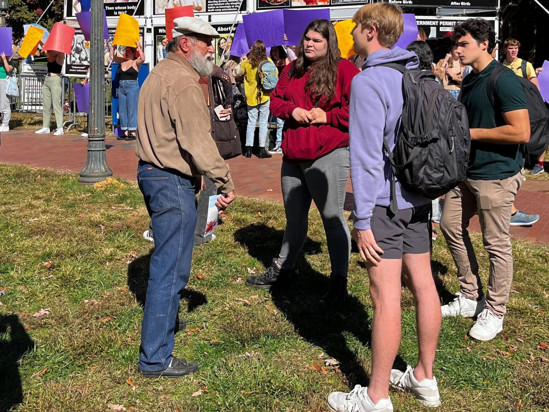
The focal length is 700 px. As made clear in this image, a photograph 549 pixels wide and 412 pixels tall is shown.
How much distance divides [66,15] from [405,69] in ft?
59.6

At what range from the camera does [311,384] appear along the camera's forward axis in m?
3.70

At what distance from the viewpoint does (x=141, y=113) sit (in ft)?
11.8

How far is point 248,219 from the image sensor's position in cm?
712

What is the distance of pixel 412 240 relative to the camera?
129 inches

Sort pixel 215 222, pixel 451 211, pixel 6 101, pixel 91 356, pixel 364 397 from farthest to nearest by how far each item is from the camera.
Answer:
pixel 6 101, pixel 215 222, pixel 451 211, pixel 91 356, pixel 364 397

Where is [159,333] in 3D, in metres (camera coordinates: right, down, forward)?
(-0.60, 0.67, 3.63)

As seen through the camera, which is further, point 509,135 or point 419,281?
point 509,135

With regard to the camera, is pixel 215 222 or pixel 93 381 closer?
pixel 93 381

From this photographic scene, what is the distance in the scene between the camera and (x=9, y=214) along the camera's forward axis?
23.4ft

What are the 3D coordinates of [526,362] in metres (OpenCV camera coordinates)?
(1.45, 0.90, 4.07)

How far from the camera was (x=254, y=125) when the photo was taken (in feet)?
39.6

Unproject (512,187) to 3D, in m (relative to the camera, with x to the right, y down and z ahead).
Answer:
(1.43, -0.11, 4.23)

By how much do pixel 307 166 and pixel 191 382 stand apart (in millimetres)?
1686

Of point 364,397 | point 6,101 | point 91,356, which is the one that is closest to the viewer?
point 364,397

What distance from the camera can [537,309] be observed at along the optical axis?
16.0ft

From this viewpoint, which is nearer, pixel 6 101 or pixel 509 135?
pixel 509 135

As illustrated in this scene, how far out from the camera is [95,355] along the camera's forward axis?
396 cm

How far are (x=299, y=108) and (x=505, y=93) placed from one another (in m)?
1.26

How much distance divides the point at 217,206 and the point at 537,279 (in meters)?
3.03

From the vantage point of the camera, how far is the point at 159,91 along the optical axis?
3462 millimetres

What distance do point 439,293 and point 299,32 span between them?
300 inches

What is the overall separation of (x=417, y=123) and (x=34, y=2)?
191 feet
